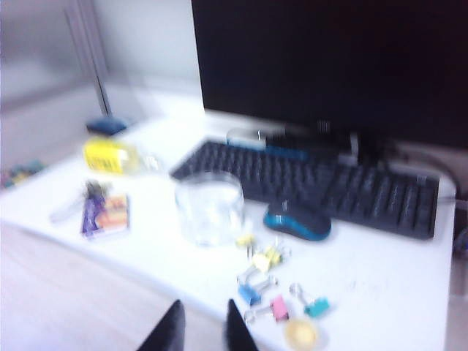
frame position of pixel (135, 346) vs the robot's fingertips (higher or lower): Lower
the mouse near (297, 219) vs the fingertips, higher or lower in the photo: Higher
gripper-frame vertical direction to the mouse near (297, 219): Down
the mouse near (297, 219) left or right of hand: Right
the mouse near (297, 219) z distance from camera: 46.2 cm
